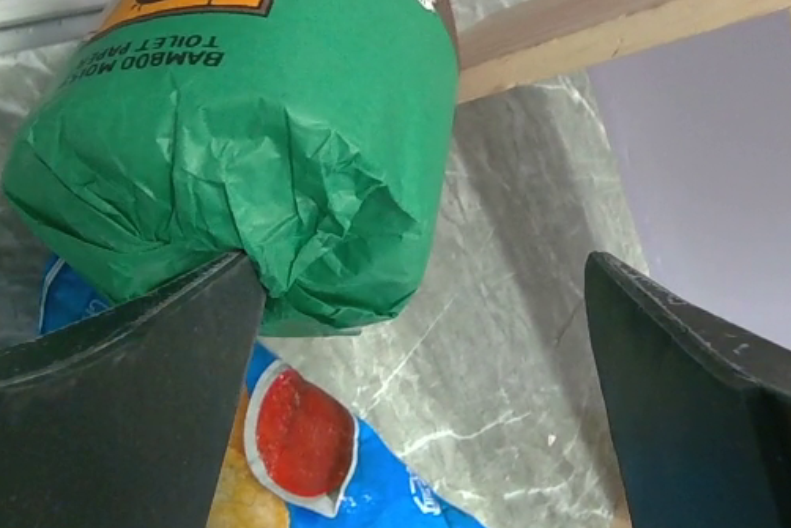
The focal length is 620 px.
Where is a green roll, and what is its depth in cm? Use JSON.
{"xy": [254, 103], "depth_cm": 12.8}
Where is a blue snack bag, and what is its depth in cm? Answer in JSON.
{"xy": [311, 492], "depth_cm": 22.1}
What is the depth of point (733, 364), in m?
0.08
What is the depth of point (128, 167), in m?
0.12
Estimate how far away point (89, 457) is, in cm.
7.9
